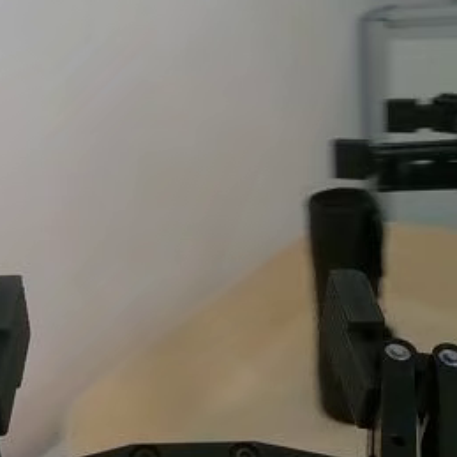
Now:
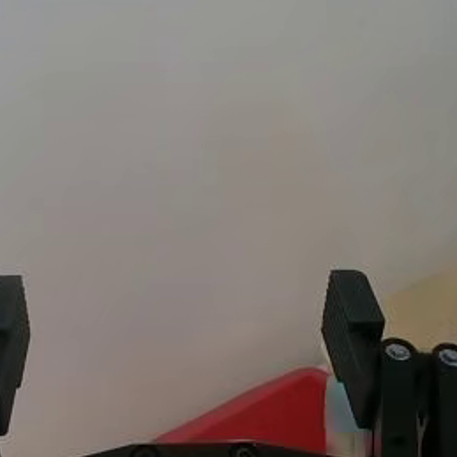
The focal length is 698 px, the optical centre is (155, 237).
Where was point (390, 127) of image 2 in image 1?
[131, 149]
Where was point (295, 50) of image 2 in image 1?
[11, 59]
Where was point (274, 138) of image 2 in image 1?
out of view
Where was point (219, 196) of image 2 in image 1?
out of view
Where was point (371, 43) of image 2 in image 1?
[102, 52]
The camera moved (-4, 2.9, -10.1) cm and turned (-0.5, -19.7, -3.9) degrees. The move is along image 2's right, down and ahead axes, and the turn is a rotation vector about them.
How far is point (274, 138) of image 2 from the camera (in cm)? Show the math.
Same point in image 1: out of view, so can't triangulate
Depth by eye ≈ 55.7 cm
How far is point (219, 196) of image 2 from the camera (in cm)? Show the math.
Same point in image 1: out of view, so can't triangulate
Depth by eye ≈ 54.8 cm
